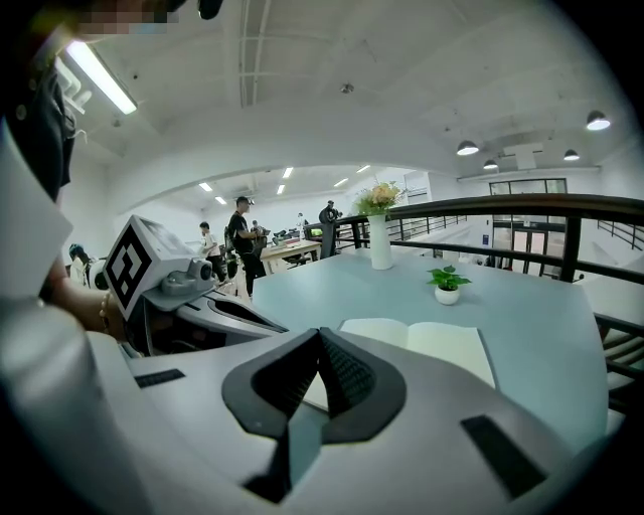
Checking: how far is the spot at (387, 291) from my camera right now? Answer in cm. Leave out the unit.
46.2
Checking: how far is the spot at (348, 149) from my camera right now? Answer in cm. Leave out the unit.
259.9
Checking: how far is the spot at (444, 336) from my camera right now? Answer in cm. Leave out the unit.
23.3
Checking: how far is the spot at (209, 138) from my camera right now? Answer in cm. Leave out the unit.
174.6
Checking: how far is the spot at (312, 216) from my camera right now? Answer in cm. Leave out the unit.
547.4
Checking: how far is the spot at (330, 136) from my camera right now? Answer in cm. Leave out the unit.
240.4
